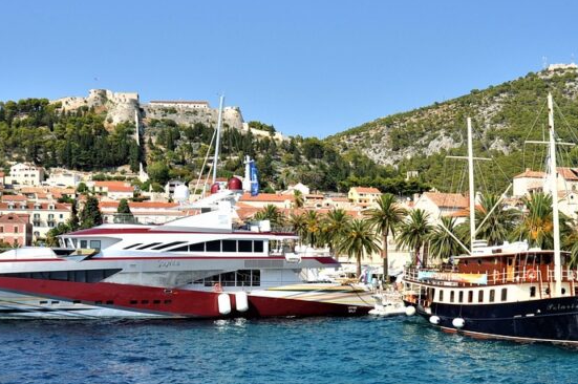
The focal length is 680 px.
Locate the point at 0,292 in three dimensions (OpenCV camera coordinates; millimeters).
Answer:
(-15544, 5480, 37698)

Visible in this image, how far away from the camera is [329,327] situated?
37.2 metres

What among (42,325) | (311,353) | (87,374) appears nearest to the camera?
(87,374)

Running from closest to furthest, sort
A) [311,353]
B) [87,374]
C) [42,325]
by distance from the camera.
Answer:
[87,374] → [311,353] → [42,325]

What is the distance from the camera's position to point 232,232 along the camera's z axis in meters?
41.0

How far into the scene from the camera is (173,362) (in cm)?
2670

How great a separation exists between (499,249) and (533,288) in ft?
10.2

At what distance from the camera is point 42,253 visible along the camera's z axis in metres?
38.7

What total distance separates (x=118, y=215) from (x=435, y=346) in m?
21.2

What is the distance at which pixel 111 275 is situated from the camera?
39054 millimetres

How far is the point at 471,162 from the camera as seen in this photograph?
137 ft

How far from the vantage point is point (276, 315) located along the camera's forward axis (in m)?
41.3

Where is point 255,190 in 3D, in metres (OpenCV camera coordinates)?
(-2.20, -0.05, 45.93)

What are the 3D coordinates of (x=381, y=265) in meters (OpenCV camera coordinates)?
(10.68, 8.58, 77.68)

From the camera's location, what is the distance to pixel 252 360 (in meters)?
27.1

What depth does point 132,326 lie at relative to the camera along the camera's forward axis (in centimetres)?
3702

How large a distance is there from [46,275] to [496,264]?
79.4 ft

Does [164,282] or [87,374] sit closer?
[87,374]

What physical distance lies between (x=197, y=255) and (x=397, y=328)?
12207mm

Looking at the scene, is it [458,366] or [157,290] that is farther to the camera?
[157,290]

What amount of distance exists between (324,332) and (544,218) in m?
21.5

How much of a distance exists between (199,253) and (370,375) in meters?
17.8

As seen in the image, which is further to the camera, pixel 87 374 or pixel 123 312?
pixel 123 312
